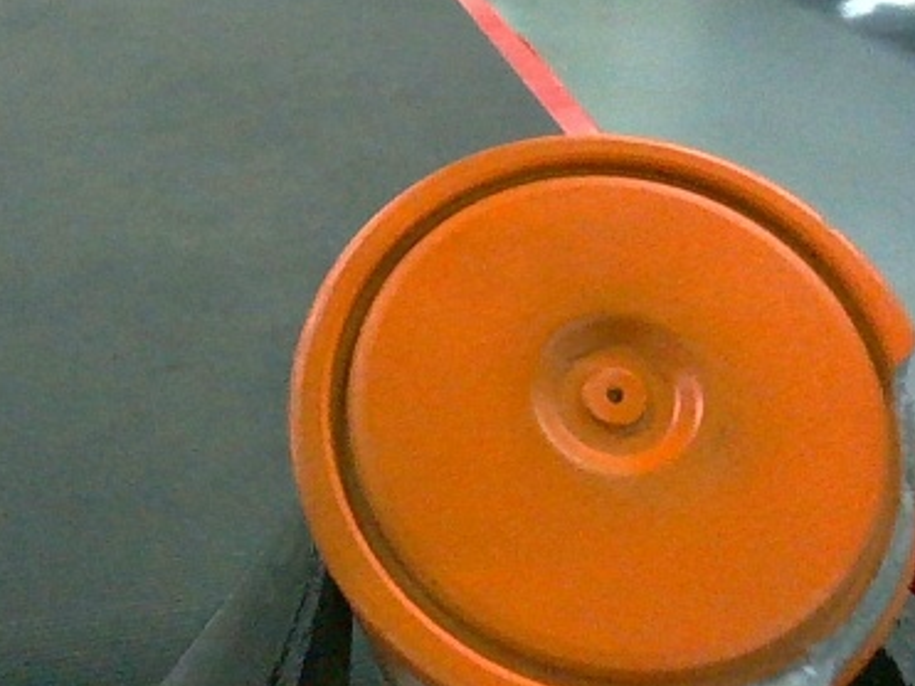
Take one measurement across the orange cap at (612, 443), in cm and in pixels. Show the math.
Physical span ≈ 4.2 cm
Opposite edges: (318, 296), (876, 575)
Span in the image = sqrt((876 - 318)^2 + (575 - 296)^2) = 624 px
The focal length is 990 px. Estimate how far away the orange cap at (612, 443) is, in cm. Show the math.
Depth = focal length * physical span / span in the image = 990 * 4.2 / 624 = 6.7 cm
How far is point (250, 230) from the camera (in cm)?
62.2
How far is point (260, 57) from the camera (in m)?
0.90
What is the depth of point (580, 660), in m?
0.07
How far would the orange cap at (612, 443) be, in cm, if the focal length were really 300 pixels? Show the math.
Depth = focal length * physical span / span in the image = 300 * 4.2 / 624 = 2.0 cm
